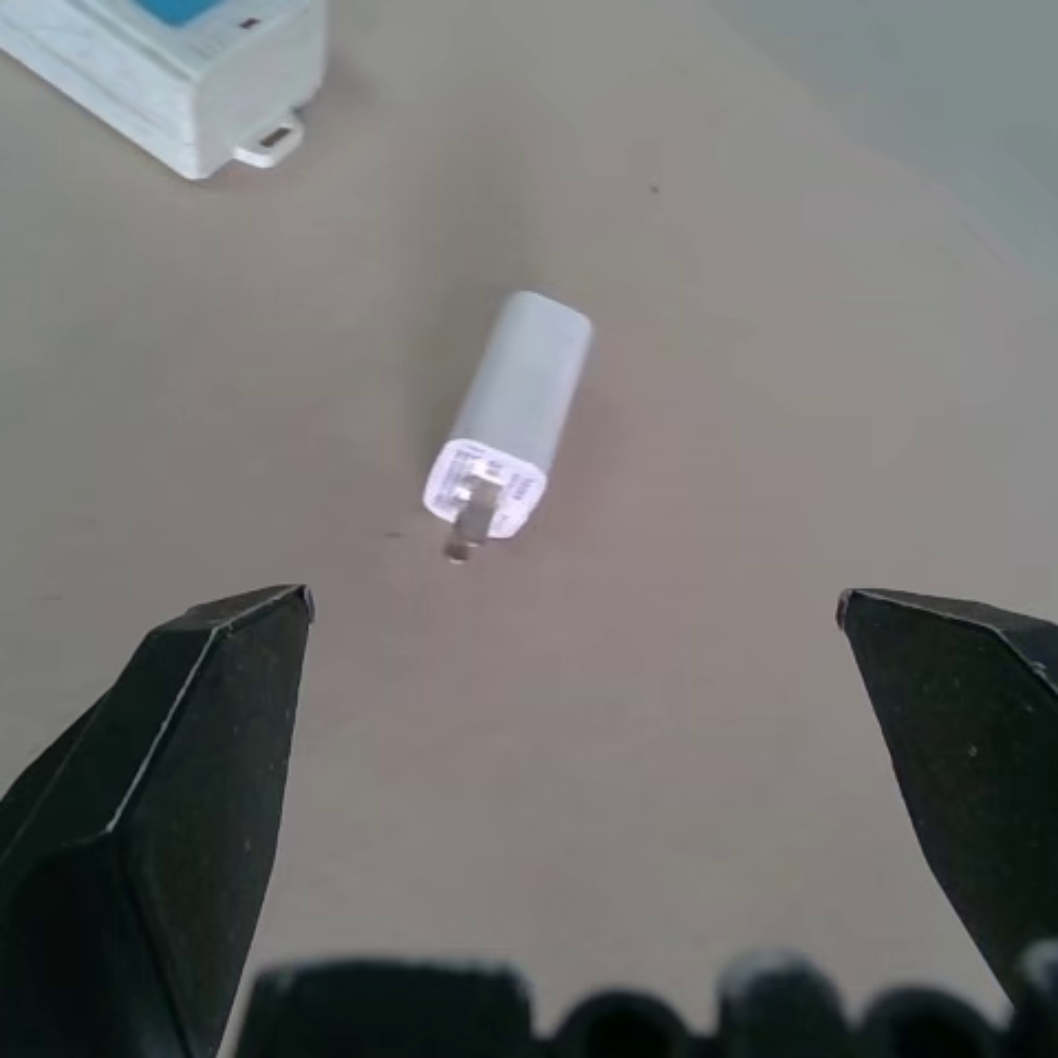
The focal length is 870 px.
Question: The charger at (x=488, y=479): how long (cm)? Use a full sentence.
Answer: The maximum extent of the charger at (x=488, y=479) is roughly 6.8 cm.

Question: Please work out how wide the charger at (x=488, y=479) is. Give it in cm. Use a full sentence.
Answer: Measured across, the charger at (x=488, y=479) comes to 2.3 cm.

Question: Work out how far the charger at (x=488, y=479) is from the camera's viewpoint. Give it in cm. Use a full sentence.
Answer: The range from the camera to the charger at (x=488, y=479) is 19.9 cm.

